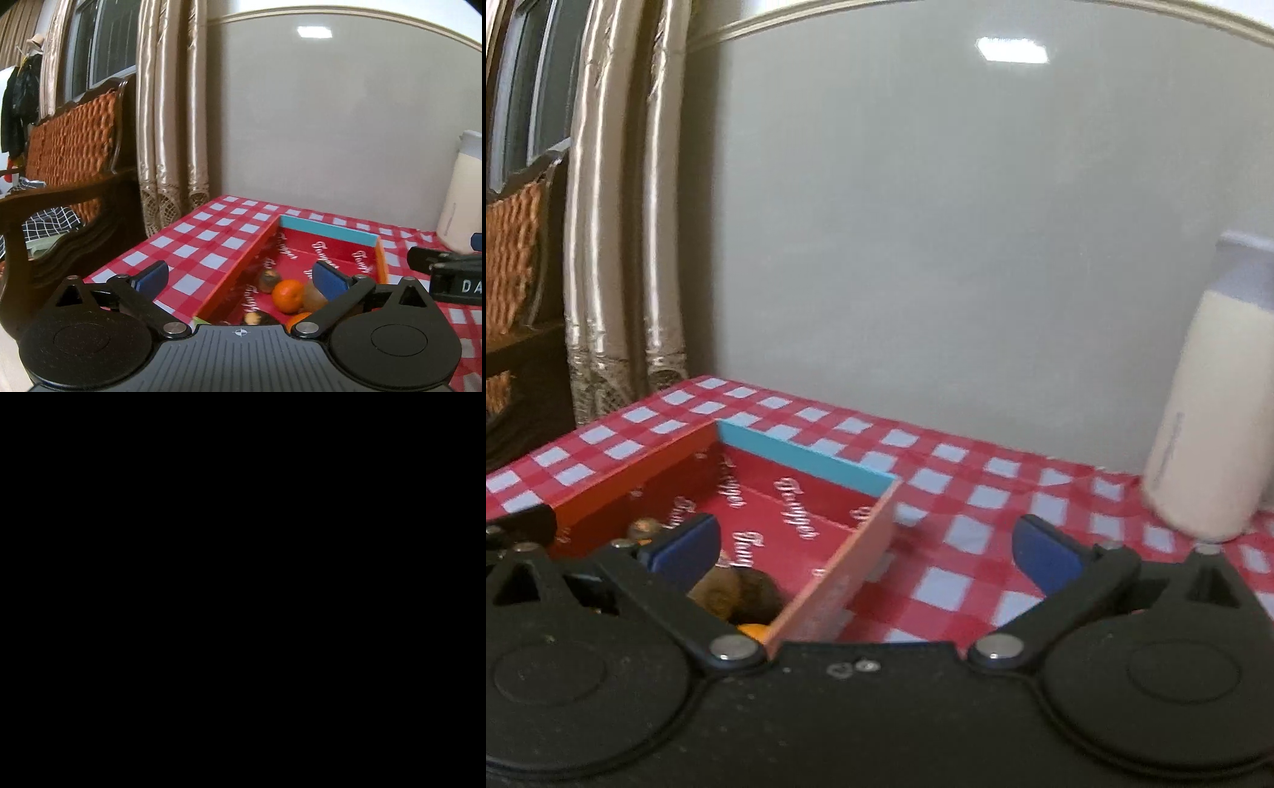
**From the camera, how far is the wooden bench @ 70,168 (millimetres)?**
754

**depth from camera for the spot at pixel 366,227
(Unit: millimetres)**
444

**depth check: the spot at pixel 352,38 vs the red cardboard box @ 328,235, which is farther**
spot at pixel 352,38

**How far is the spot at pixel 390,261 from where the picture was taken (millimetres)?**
315

